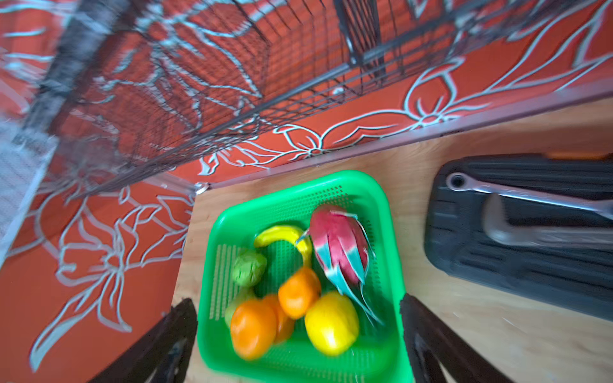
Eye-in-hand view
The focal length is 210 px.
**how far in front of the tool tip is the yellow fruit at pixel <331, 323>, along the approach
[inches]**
roughly 4.6 inches

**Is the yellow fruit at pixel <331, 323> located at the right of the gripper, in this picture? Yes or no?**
yes

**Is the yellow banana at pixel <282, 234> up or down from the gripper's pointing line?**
down

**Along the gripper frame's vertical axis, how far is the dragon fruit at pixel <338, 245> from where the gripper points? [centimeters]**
12.3 centimeters down

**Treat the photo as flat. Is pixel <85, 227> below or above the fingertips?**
above

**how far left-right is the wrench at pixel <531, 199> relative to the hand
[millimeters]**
242 millimeters right

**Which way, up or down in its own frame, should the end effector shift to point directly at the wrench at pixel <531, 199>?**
down

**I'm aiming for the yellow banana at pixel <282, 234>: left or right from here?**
left

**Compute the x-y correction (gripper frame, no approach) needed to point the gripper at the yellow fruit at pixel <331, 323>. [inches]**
1.8 inches right; 7.7 inches down

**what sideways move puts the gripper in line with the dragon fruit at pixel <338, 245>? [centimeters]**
5.9 centimeters right

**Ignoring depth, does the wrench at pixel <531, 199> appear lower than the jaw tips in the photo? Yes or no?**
no

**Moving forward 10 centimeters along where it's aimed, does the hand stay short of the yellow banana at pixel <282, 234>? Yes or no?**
yes

